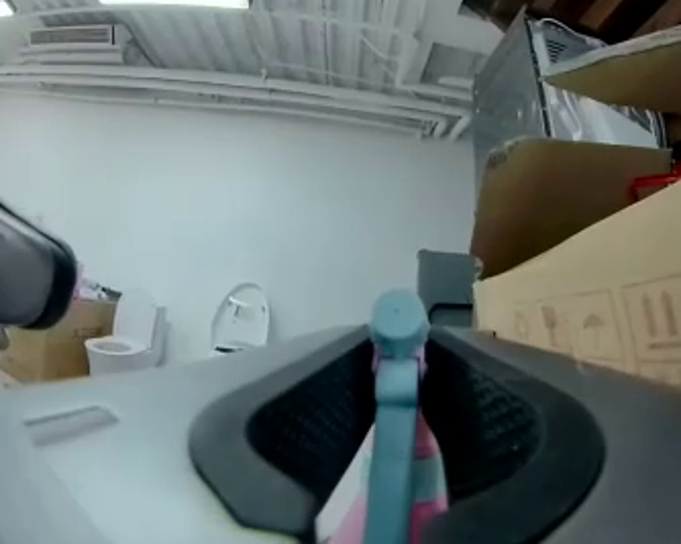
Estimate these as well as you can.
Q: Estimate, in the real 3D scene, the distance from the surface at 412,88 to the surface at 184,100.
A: roughly 214.1 centimetres
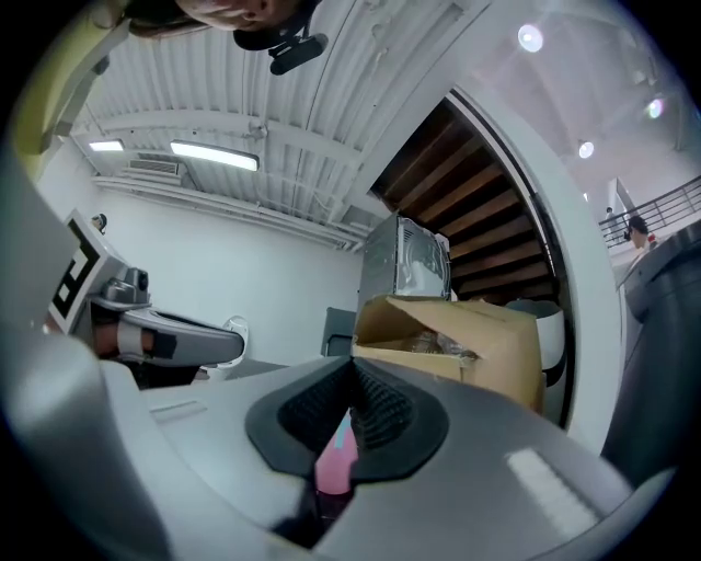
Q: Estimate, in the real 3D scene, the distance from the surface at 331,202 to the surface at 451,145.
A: roughly 170.7 centimetres
